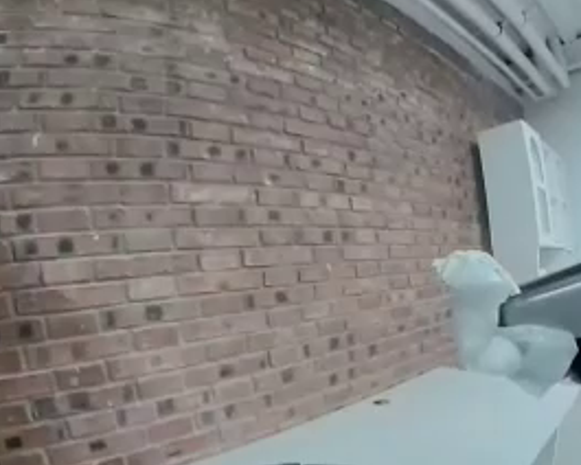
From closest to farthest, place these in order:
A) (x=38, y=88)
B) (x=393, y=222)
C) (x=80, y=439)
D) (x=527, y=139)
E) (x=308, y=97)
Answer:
(x=80, y=439)
(x=38, y=88)
(x=308, y=97)
(x=393, y=222)
(x=527, y=139)

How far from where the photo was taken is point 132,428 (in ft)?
2.124

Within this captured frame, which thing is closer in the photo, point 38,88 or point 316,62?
point 38,88

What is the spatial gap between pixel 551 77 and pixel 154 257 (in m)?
2.901

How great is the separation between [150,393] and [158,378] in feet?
0.142

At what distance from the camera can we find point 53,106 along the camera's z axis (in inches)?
27.19

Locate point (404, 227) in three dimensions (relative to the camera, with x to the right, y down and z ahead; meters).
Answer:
(0.462, -0.030, 1.309)

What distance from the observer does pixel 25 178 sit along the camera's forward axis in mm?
634

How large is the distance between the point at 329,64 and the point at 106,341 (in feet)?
3.874

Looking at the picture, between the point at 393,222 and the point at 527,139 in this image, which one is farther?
the point at 527,139

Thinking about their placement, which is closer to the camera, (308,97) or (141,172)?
(141,172)

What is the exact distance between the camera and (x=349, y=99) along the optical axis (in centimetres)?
124.3

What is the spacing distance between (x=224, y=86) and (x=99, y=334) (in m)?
0.755

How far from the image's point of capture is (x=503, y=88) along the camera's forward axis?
234.8 centimetres

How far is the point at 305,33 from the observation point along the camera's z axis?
1.178 metres

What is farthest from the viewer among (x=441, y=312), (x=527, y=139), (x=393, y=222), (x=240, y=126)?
(x=527, y=139)

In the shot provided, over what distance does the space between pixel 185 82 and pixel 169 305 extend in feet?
2.003

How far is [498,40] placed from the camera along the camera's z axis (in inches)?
67.71

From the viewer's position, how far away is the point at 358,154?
1.218 m

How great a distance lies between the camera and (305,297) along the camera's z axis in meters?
0.987

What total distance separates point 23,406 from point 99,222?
44.9 centimetres

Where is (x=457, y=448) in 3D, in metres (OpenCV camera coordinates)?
(0.418, 0.519, 0.646)

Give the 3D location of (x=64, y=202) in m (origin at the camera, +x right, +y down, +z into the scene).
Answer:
(-0.508, -0.083, 0.675)
